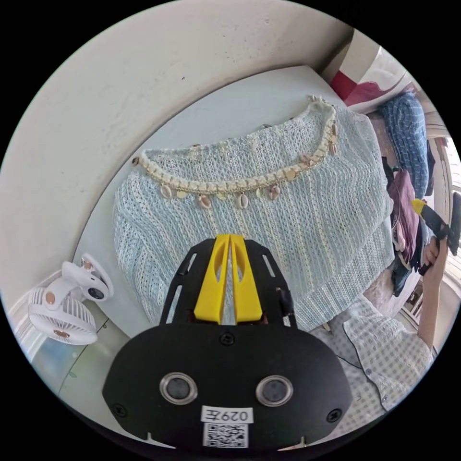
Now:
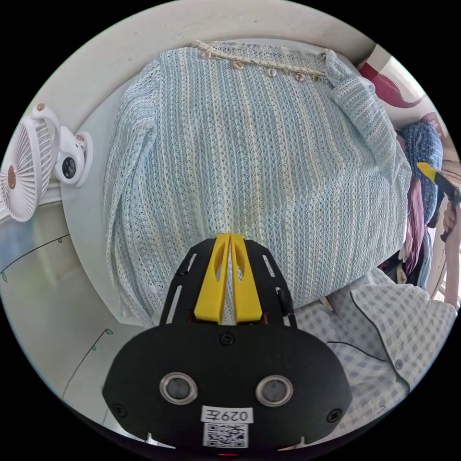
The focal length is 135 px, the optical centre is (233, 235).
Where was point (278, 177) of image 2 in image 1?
hidden
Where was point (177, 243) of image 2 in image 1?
hidden
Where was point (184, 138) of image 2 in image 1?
hidden
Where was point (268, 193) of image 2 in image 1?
hidden
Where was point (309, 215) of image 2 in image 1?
hidden
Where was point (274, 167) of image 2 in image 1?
hidden
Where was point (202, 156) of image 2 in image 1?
hidden
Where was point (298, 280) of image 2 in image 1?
hidden
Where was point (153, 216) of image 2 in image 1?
hidden
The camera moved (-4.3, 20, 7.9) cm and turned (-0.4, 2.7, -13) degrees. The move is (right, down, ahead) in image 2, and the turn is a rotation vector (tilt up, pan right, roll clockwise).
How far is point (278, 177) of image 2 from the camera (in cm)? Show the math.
Same point in image 1: hidden, so can't triangulate
Estimated depth ≈ 15.6 cm
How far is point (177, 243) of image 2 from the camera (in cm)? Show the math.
Same point in image 1: hidden, so can't triangulate
Estimated depth ≈ 18.0 cm
